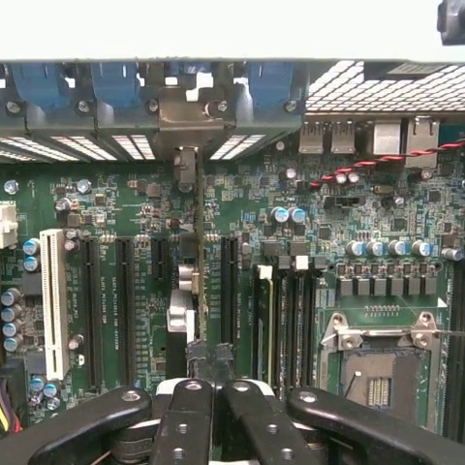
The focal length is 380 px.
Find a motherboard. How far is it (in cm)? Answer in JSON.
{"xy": [321, 283], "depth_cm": 22.9}
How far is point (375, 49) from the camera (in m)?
0.07
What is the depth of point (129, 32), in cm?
6.9
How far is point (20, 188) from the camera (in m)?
0.22
